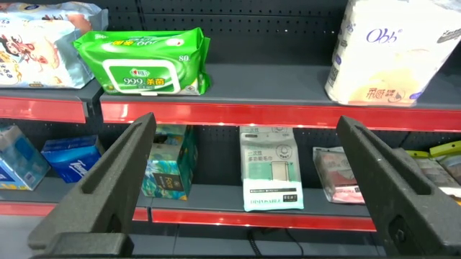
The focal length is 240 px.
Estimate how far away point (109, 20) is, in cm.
60.7
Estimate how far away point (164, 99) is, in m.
0.414
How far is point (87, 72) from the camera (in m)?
0.436
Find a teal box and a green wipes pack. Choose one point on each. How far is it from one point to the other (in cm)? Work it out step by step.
Teal box: pixel (171, 161), depth ≈ 57.9 cm
Green wipes pack: pixel (148, 63), depth ≈ 36.4 cm
Offset across the image ≈ 17.6 cm
Depth offset = 57.9 − 36.4 = 21.5 cm
Straight-line distance = √(offset across the image² + depth offset²) = √(17.6² + 21.5²) = 27.8 cm
